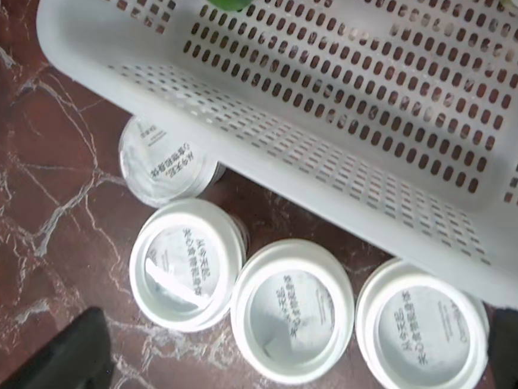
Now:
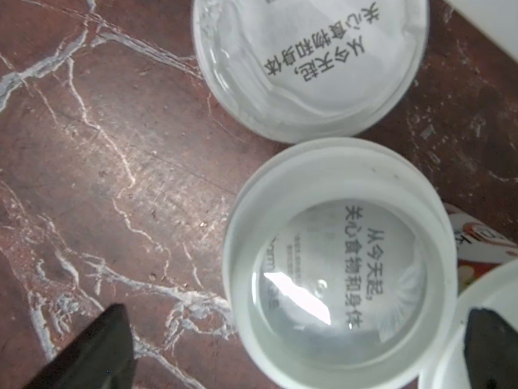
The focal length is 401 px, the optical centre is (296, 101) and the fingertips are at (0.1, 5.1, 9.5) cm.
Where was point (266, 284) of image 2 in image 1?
[149, 279]
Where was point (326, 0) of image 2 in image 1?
[170, 142]
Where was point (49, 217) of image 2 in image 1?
[76, 288]
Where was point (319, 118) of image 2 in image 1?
[176, 192]
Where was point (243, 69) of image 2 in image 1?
[142, 176]
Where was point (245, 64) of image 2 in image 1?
[142, 174]
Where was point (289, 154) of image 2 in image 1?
[158, 210]
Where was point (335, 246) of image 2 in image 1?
[183, 252]
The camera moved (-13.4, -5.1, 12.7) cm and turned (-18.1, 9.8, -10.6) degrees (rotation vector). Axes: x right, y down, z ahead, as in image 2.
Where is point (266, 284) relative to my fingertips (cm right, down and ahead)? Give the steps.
Match in image 1: (149, 279)
Lens distortion: small
Corrected for the turn = (149, 279) rotated by (18.1, -9.8, 10.6) degrees = (60, 115)
Disparity in x = 60 - 266 = -206 px
Pixels from centre = 60 - 296 = -236 px
Depth = (focal length * move right - pixels from centre * move ahead) / disparity = (401 * (-13.4) - (-236) * 12.7) / (-206) = (-5373.4 - (-2997.2)) / (-206) = -2376.2 / (-206) = 11.5 cm
Right of the camera ~ -0.9 cm
Down from the camera ~ 4.9 cm
Offset = (right, down, depth) - fingertips = (-0.9, 4.9, 11.5) - (0.1, 5.1, 9.5) = (-1.0, -0.2, 2.0) cm
Between the fingers? no
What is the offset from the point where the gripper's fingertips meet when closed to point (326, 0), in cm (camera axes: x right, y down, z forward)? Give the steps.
Match in image 1: (170, 142)
Lens distortion: small
Corrected for the turn = (170, 142) rotated by (18.1, -9.8, 10.6) degrees = (91, -21)
Disparity in x = 91 - 326 = -235 px
Pixels from centre = 91 - 296 = -205 px
Depth = (focal length * move right - pixels from centre * move ahead) / disparity = (401 * (-13.4) - (-205) * 12.7) / (-235) = (-5373.4 - (-2603.5)) / (-235) = -2769.9 / (-235) = 11.8 cm
Right of the camera ~ 0.9 cm
Down from the camera ~ -2.8 cm
Offset = (right, down, depth) - fingertips = (0.9, -2.8, 11.8) - (0.1, 5.1, 9.5) = (0.8, -7.9, 2.3) cm
Between the fingers? no
